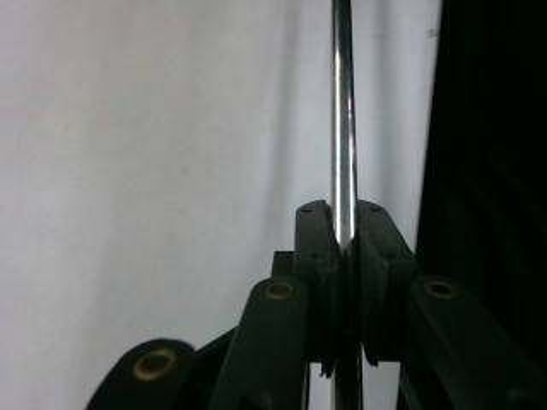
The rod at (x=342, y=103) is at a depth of 5.0 in.
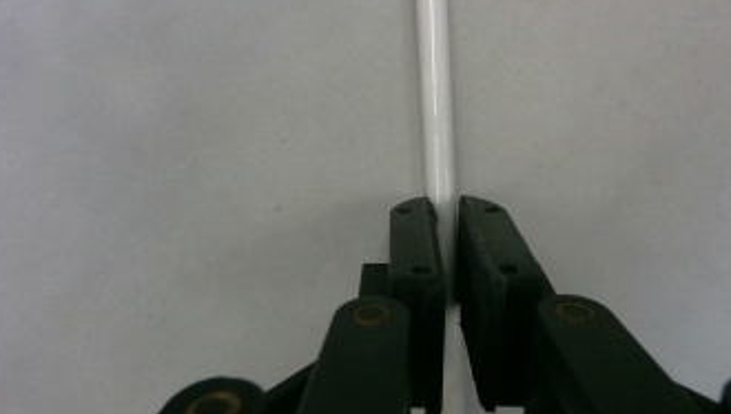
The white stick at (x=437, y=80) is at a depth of 4.3 in.
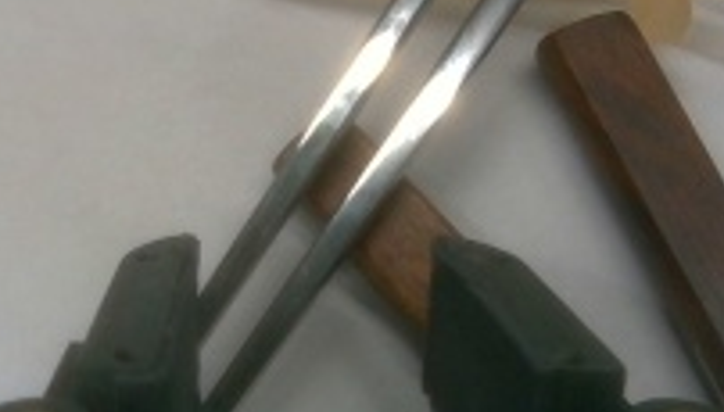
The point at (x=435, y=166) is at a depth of 5.6 in.
